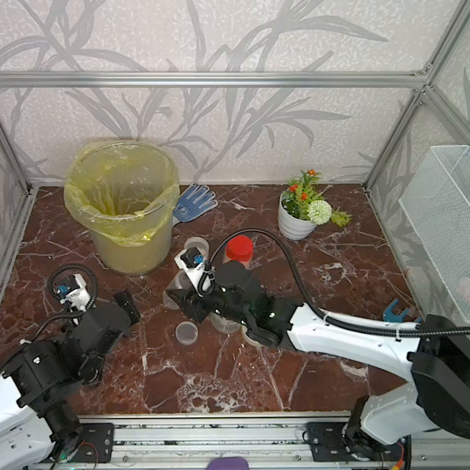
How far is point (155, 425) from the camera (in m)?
0.783
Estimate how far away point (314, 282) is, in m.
1.000
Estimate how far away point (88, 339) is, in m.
0.527
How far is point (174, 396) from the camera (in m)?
0.815
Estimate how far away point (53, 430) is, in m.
0.634
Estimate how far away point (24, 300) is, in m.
0.968
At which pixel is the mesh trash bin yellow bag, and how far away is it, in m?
(127, 193), 1.019 m
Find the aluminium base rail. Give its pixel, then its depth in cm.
(140, 441), 76.7 cm
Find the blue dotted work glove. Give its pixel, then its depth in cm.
(196, 199), 118.5 cm
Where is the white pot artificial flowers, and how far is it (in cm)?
(301, 208), 98.6 cm
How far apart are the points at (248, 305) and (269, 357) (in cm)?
32.9
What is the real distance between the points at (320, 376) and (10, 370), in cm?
67.7
